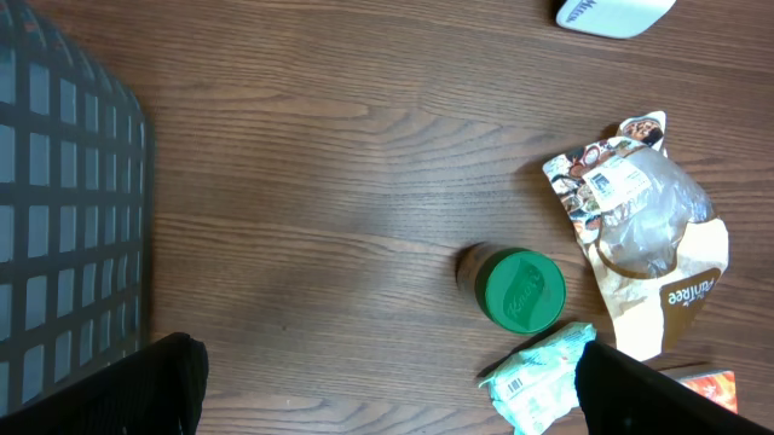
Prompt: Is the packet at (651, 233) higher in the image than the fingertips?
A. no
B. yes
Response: B

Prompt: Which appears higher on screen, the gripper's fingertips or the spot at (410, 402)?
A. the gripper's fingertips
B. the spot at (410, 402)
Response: A

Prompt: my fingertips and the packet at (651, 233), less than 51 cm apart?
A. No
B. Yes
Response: B

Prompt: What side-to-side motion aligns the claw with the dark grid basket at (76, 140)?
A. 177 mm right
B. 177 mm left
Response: B

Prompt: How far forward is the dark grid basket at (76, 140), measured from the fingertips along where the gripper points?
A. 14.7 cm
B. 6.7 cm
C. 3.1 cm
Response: A

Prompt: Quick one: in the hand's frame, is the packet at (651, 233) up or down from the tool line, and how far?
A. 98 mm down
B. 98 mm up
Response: A

